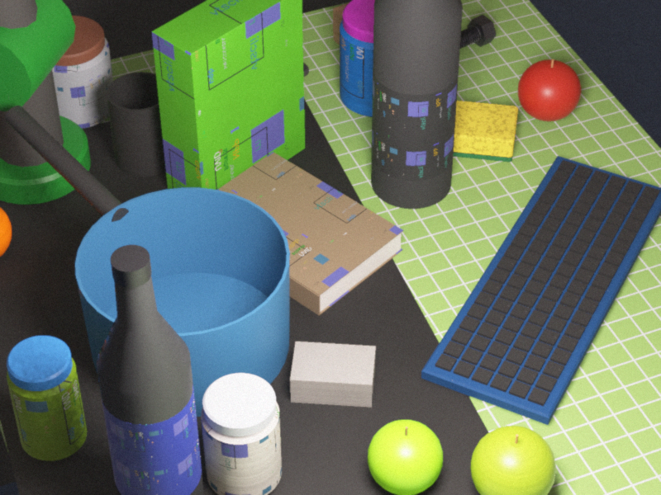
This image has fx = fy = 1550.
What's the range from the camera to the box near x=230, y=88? 159 cm
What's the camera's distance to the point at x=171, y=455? 129 cm
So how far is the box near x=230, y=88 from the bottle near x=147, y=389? 45 cm
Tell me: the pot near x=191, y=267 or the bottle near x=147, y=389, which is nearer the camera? The bottle
